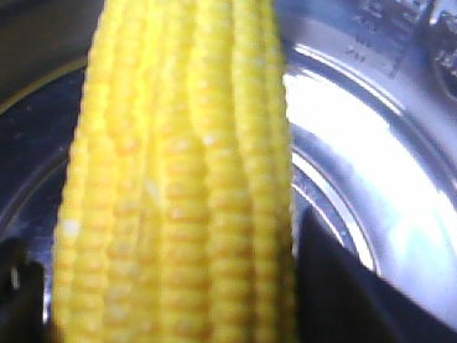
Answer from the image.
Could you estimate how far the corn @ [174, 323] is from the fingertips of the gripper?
The corn @ [174, 323] lies roughly 2.8 cm from the fingertips.

